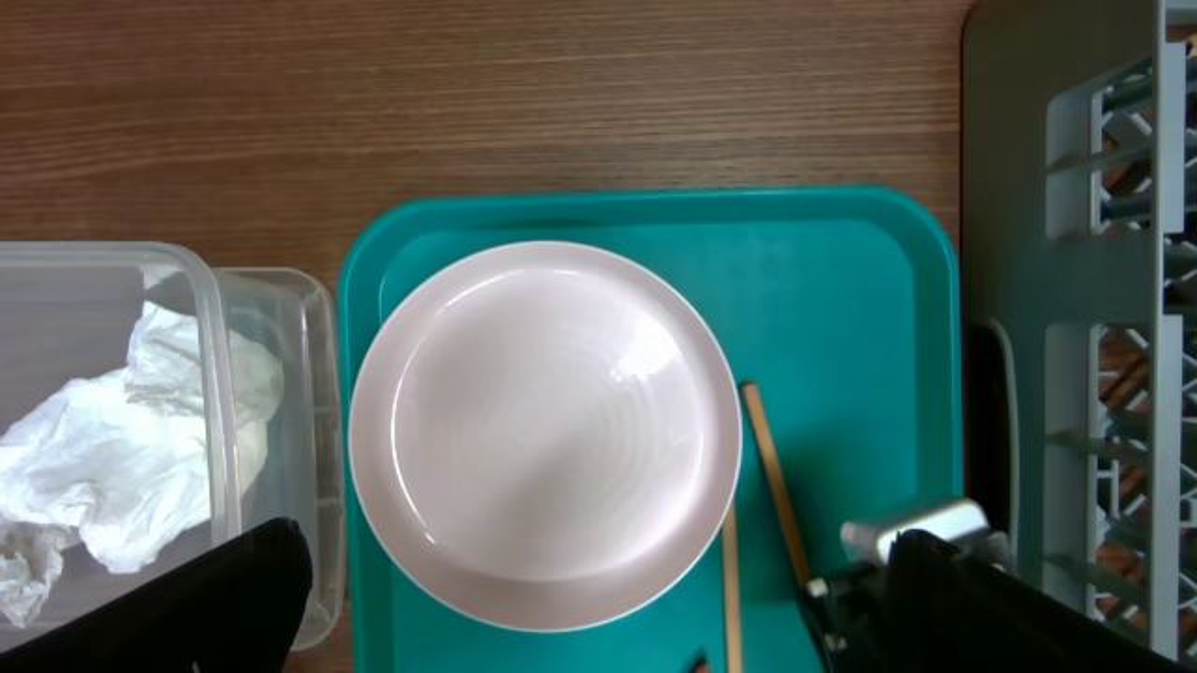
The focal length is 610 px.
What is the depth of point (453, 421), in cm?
30.4
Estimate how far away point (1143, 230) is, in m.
0.217
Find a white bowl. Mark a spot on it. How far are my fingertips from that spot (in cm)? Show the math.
Where the fingertips would meet: at (595, 553), depth ≈ 9.5 cm
White bowl: at (547, 412), depth ≈ 30.5 cm
Forward = object depth − fingertip depth = 30.5 − 9.5 = 21.0 cm
Right of the fingertips ≈ -2.6 cm
Down from the fingertips ≈ 0.3 cm
Distance = √(forward² + right² + down²) = √(21.0² + (-2.6)² + 0.3²) = 21.2 cm
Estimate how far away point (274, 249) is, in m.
0.306
